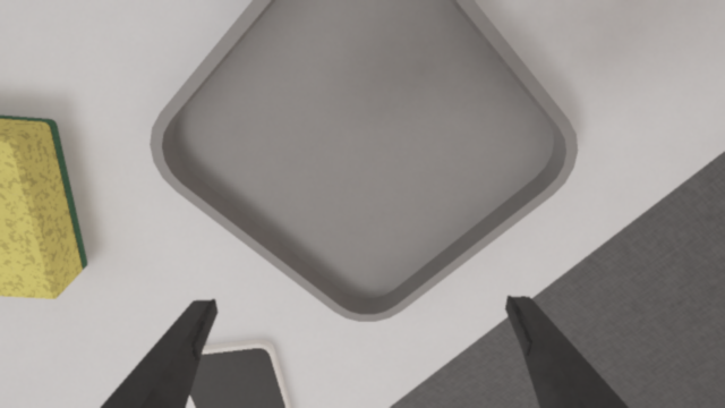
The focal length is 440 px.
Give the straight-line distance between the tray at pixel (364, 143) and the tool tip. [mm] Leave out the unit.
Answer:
123
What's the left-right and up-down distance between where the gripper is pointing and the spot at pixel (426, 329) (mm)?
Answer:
right: 49, then down: 130
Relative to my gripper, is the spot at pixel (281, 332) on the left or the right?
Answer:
left
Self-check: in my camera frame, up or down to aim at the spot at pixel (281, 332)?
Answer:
down
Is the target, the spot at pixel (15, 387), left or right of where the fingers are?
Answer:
left
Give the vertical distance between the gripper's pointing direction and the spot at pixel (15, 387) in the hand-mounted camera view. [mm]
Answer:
down: 182
